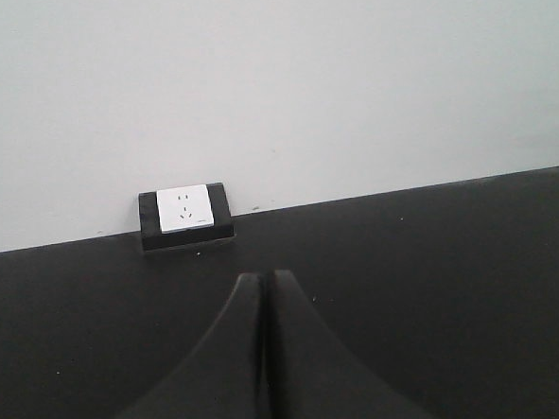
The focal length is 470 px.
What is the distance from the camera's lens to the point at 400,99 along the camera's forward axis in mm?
856

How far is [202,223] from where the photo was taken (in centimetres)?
74.9

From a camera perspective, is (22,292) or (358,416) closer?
(358,416)

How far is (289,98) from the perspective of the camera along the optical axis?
0.799m

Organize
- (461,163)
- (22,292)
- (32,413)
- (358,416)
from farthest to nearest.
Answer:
(461,163) > (22,292) > (32,413) > (358,416)

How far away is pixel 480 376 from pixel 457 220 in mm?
365

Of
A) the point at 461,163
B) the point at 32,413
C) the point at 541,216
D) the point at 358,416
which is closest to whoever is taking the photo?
the point at 358,416

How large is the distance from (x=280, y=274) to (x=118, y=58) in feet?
2.249

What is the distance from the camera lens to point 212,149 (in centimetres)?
79.7

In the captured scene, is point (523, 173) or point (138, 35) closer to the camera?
point (138, 35)

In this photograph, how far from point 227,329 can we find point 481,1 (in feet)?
2.961

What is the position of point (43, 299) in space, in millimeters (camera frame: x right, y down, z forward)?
(-311, 119, 619)

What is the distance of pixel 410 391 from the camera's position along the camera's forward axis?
438 mm

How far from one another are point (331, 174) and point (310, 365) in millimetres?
807

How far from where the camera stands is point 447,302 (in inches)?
22.16

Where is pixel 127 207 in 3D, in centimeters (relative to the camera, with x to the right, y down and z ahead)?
(-26.0, -0.3, 79.4)

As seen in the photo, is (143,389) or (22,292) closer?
(143,389)

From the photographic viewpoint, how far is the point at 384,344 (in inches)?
19.63

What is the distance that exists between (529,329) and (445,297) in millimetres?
93

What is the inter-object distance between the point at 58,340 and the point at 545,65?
3.125ft

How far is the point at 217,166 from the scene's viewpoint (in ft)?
2.658

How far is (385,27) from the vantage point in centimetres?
79.2

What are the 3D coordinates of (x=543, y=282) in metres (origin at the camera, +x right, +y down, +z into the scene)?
(0.322, 0.088, 0.591)
